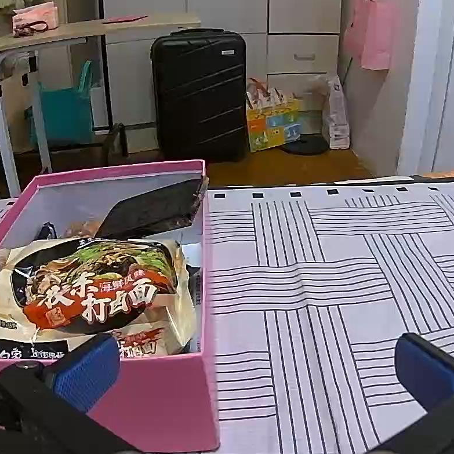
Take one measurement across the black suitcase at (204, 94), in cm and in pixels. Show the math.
Physical size ≈ 35.3 cm
Opposite edges: (154, 96), (246, 94)
Size in pixels = √((246 − 154)² + (96 − 94)²) = 92 px
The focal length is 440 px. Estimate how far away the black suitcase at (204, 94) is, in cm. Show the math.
Depth = focal length × physical size ÷ size in pixels = 440 × 35.3 ÷ 92 = 168.8 cm
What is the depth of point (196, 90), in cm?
156.1
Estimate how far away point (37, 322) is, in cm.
25.7
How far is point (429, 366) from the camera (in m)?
0.108
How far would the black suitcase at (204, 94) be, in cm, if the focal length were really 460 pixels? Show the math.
Depth = focal length × physical size ÷ size in pixels = 460 × 35.3 ÷ 92 = 176.5 cm
